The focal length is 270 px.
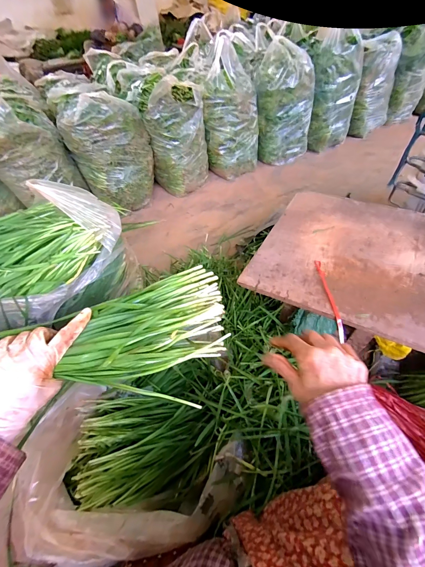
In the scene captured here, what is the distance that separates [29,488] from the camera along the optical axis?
49.9 centimetres

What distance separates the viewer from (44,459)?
532 mm

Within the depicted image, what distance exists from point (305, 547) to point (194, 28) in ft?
8.530

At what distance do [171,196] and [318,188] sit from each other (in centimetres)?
84.5

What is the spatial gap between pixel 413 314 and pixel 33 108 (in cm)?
165.8

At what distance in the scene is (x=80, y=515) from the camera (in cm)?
48.7

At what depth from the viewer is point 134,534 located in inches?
17.58

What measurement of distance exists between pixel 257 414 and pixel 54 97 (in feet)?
5.431

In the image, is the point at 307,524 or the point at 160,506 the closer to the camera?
the point at 307,524

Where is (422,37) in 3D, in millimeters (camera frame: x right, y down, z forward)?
(1231, -1444, 1558)

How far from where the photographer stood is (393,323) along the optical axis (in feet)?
1.542

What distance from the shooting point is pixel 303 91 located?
1.391 m

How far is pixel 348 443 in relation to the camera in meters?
0.239

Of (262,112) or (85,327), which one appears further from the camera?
(262,112)

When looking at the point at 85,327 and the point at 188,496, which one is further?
the point at 188,496

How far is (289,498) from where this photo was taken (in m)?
0.436

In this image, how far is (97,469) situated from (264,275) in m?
0.564

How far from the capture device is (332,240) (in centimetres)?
63.1

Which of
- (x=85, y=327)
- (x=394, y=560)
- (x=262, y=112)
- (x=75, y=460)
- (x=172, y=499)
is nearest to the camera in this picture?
(x=394, y=560)

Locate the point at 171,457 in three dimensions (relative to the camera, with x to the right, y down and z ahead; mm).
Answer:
(-96, 409, 624)

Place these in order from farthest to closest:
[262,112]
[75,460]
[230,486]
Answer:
[262,112] > [75,460] > [230,486]

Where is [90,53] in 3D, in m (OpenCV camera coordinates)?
(-0.747, -1.413, 1.629)
